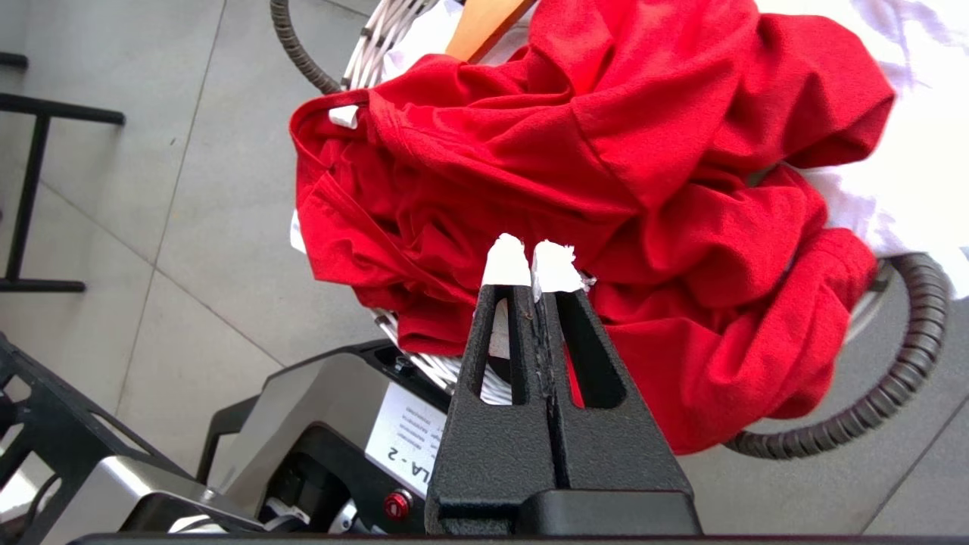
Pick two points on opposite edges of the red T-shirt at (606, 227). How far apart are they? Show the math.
Real span ≈ 27.8 cm
Edges: (301, 227), (825, 227)
Span in pixels = 825 - 301 = 524 px
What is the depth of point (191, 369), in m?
1.088
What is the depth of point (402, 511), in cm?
46.3
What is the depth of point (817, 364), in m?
0.196
